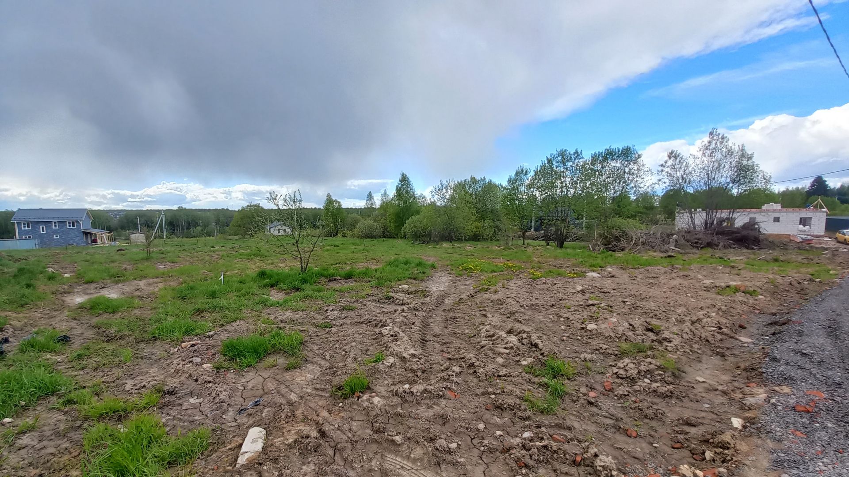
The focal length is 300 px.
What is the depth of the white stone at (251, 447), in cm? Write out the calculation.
Opposite edges: (257, 427), (240, 467)
Physical size ≈ 43.5 cm
Size in the image = √((257 - 240)² + (467 - 427)²) = 43 px
Distance from the camera = focal length · physical size / size in the image = 300 · 43.5 / 43 = 303.5 cm
